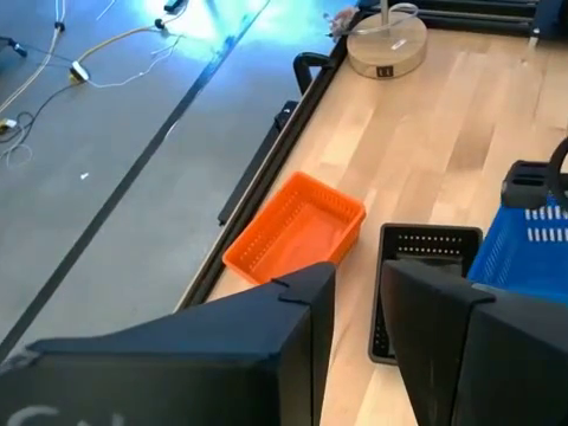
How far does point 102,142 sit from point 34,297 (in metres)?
0.88

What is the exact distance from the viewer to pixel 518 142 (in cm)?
52.1

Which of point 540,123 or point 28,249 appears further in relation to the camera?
point 28,249

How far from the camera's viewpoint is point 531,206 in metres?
0.29

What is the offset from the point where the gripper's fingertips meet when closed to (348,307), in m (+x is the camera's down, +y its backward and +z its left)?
(0.098, -0.364, -0.060)

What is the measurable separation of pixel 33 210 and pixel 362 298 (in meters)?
2.08

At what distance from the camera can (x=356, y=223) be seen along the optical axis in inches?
18.03

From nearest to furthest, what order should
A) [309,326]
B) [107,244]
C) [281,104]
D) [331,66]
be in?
[309,326] < [331,66] < [107,244] < [281,104]

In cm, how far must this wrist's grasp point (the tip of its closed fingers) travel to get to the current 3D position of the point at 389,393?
36.3

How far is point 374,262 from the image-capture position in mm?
492

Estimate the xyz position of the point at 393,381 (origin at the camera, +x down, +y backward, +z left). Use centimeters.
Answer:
(18.8, -41.4, -12.2)

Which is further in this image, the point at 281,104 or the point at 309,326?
the point at 281,104

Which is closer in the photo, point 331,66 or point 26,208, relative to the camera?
point 331,66

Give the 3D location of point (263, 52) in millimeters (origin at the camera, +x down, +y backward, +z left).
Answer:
(-944, -2282, 116)

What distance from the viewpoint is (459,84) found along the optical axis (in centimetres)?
60.7

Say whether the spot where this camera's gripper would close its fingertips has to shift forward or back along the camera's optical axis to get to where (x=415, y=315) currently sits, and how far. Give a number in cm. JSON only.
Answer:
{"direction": "back", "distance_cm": 3.0}

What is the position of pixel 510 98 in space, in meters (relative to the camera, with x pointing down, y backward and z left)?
(-0.179, -0.564, -0.354)

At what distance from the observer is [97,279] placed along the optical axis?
67.48 inches

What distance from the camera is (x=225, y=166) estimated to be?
186.9 centimetres

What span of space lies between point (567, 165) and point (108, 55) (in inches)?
112.62

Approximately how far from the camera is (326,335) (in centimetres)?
7.0

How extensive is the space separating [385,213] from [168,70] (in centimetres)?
223.3

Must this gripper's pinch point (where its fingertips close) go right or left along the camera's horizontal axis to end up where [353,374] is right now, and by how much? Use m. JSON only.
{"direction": "right", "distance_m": 0.058}

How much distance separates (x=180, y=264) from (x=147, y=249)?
195 mm

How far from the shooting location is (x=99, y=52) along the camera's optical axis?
271.1 cm

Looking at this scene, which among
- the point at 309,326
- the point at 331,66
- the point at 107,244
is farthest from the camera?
the point at 107,244

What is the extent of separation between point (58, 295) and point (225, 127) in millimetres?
1071
